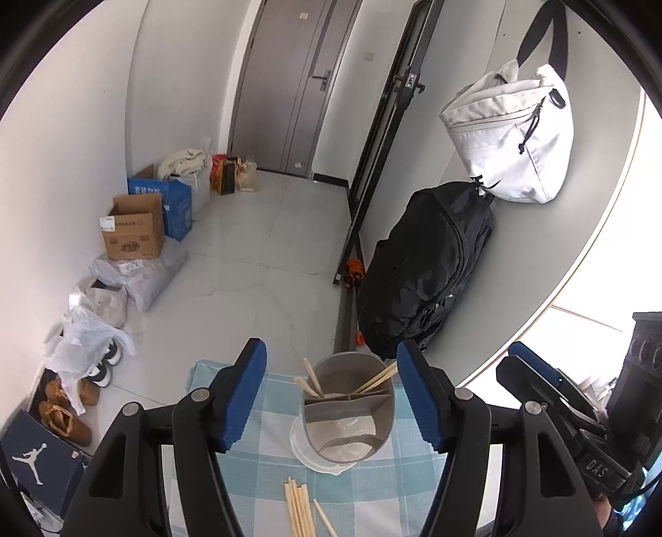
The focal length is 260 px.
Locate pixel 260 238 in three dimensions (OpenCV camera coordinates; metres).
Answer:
(-0.398, -0.247, 1.407)

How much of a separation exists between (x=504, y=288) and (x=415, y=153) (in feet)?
2.470

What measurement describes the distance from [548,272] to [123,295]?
1321 mm

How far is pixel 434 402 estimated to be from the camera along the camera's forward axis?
0.078 meters

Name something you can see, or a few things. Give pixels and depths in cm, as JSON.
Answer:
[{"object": "white bag", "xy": [513, 132], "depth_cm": 23.7}, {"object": "black backpack", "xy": [422, 269], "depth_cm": 47.8}, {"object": "blue-and-white checked cloth", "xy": [256, 463], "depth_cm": 28.6}, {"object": "round grey utensil holder", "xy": [346, 413], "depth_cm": 28.1}]

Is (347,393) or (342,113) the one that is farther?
(342,113)

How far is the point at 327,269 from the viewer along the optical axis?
4.427 ft

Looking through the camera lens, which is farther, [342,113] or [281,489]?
[342,113]

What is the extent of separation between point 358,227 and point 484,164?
2.476 feet

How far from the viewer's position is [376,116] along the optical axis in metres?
1.693

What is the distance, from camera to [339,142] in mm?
2104

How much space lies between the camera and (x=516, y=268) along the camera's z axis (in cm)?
37.6

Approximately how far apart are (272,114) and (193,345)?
2.072 meters

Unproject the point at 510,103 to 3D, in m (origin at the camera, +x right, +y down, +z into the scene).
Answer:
(0.231, -0.230, 0.203)

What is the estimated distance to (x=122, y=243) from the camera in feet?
2.551

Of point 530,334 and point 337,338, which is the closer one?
point 530,334

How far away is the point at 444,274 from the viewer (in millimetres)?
447

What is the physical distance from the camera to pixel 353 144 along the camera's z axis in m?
2.111
